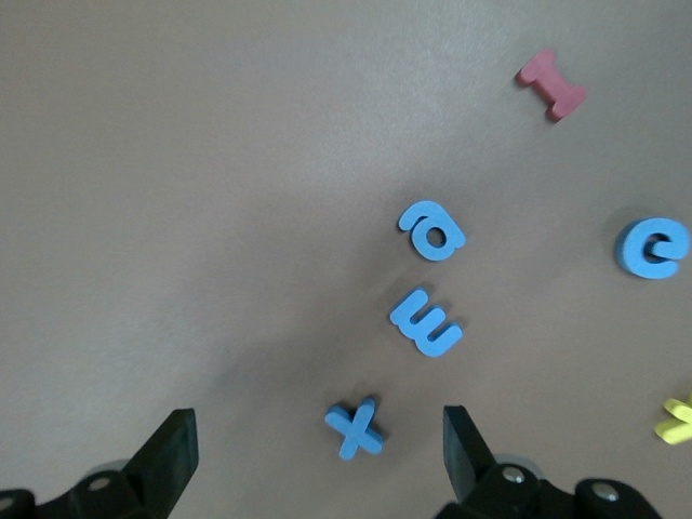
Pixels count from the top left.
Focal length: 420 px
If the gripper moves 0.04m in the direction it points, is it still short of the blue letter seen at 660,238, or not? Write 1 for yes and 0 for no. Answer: 1
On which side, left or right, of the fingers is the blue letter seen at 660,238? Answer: right
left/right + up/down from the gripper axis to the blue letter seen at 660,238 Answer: 0.176m right, 0.065m up
